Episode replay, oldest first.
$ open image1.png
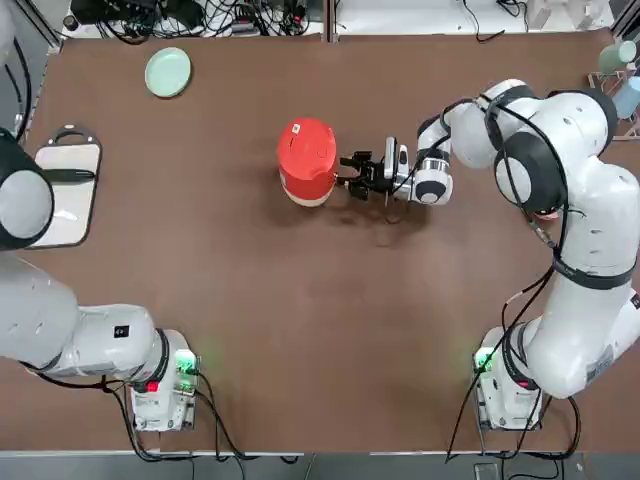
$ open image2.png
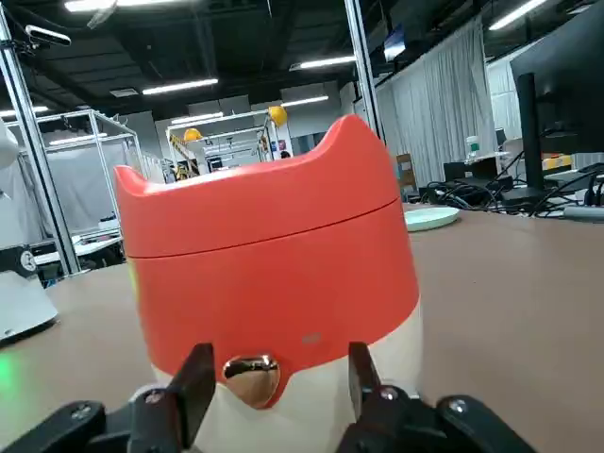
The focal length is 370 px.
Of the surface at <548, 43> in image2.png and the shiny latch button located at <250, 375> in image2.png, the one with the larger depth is the surface at <548, 43> in image2.png.
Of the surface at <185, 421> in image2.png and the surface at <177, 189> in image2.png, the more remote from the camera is the surface at <177, 189> in image2.png.
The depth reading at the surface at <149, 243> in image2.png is 176 mm.
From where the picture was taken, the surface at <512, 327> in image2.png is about 333 mm away.
